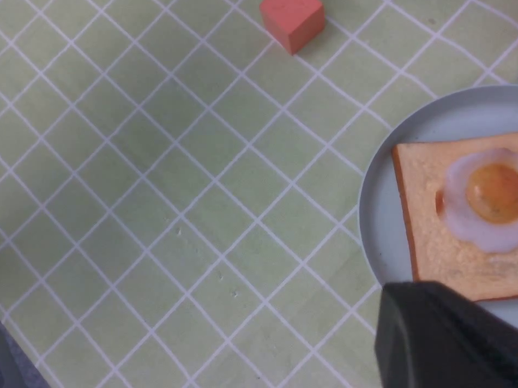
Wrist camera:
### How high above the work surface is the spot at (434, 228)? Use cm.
1.9 cm.

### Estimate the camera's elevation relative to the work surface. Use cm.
37.6 cm.

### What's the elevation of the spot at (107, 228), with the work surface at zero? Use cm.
0.0 cm.

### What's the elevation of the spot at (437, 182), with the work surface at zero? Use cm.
1.9 cm.

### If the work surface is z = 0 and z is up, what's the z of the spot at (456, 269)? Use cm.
1.9 cm.

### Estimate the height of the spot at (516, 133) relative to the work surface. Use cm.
1.7 cm.

